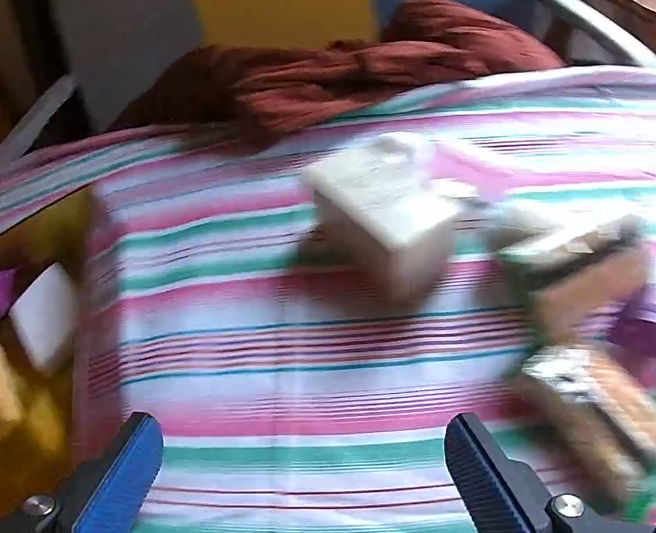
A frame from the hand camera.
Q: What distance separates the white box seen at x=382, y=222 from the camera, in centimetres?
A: 23.7
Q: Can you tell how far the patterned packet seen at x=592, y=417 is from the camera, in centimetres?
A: 17.2
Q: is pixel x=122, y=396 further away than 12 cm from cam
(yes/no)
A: yes
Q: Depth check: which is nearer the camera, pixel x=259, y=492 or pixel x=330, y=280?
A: pixel x=259, y=492
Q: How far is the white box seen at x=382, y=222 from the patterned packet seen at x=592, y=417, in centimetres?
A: 15.3
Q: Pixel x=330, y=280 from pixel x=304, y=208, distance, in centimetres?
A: 7.5
